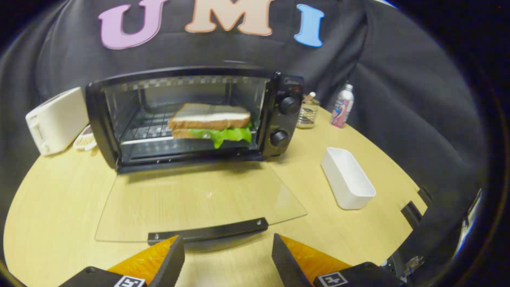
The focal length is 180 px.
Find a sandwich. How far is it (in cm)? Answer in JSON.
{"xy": [218, 122], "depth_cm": 23.3}
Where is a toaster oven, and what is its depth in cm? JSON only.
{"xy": [136, 99], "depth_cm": 32.4}
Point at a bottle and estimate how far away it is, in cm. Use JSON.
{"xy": [344, 99], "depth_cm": 49.3}
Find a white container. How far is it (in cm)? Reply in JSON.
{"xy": [351, 199], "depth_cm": 24.5}
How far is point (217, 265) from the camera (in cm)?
18.4
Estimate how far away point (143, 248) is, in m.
0.19
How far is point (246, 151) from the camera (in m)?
0.32
